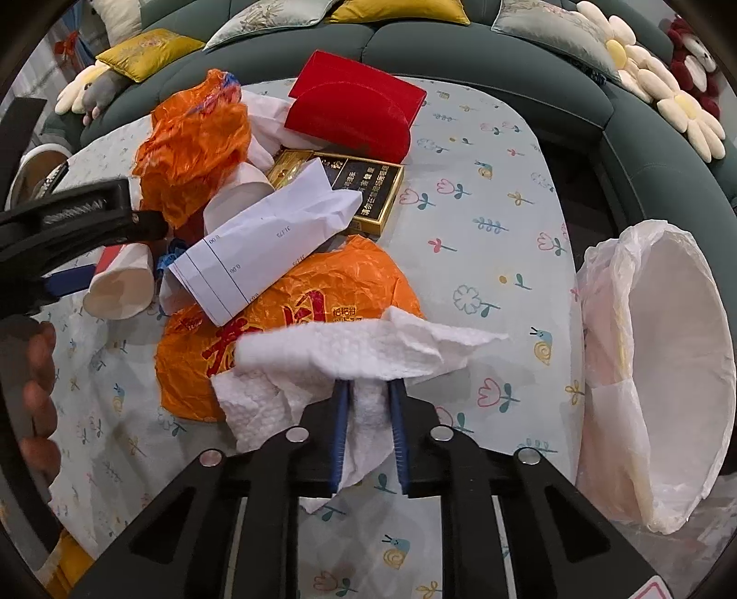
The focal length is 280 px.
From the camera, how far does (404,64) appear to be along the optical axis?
0.495 m

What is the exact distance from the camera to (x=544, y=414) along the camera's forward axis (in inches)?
4.88

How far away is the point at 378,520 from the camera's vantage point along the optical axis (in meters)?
0.110

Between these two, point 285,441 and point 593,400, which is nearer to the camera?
point 285,441

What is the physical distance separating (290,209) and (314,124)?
90 millimetres

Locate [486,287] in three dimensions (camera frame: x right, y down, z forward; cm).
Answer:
(6.5, -1.2, 15.3)

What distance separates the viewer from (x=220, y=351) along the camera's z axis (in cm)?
11.8

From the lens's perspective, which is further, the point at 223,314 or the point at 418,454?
the point at 223,314

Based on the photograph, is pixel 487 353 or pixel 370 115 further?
pixel 370 115

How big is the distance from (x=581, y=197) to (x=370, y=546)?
1105 mm

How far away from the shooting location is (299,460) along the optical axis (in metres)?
0.068

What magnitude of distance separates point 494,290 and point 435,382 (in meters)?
0.063

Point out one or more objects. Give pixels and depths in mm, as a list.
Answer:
- crumpled white paper towel (363, 346): 112 mm
- big orange plastic bag (295, 295): 123 mm
- folded white printed slip (267, 240): 118 mm
- bench (498, 221): 171 mm

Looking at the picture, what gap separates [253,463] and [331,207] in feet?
0.410

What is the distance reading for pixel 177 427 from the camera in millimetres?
127

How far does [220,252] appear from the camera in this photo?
105 millimetres

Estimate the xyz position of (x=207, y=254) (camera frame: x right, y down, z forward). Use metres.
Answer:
(-0.067, -0.022, 0.102)

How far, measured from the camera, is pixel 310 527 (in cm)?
10.9
